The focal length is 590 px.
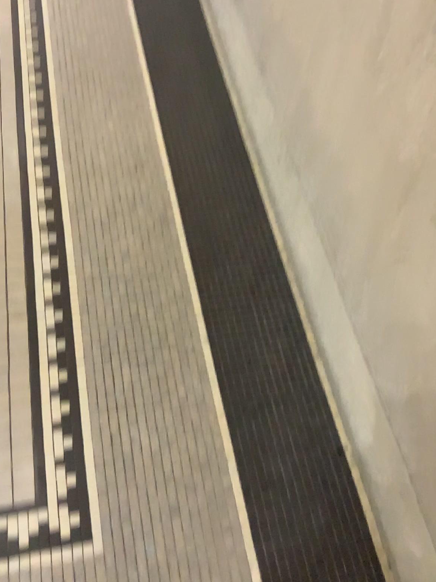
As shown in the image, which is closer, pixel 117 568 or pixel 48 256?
pixel 117 568

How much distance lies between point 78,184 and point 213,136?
47cm

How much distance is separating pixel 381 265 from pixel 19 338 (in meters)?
0.85

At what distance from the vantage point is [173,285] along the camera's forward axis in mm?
1584

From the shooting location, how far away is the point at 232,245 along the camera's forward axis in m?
1.69

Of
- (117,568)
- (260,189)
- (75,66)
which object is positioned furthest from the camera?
(75,66)

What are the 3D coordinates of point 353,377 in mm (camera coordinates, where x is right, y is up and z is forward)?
(304, -194, 1327)

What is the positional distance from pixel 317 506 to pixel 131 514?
0.41 m

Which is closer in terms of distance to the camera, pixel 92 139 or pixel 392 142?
pixel 392 142

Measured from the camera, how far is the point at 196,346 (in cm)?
149

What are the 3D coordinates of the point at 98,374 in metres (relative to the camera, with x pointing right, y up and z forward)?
(-0.28, -0.20, 1.41)

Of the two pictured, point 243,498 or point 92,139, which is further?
point 92,139

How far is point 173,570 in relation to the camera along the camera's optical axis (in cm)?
121

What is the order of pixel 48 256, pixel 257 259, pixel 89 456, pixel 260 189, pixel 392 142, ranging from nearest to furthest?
pixel 392 142 → pixel 89 456 → pixel 48 256 → pixel 257 259 → pixel 260 189

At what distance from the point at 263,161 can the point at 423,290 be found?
0.90 m

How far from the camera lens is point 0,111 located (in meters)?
1.84

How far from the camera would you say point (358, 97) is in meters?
1.17

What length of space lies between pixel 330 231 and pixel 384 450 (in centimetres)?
50

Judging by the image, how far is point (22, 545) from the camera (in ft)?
3.93

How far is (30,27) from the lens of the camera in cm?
207

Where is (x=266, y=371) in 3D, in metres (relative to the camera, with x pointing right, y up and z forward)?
(0.12, -0.20, 1.49)

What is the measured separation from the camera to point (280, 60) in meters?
1.55

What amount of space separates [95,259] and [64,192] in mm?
249
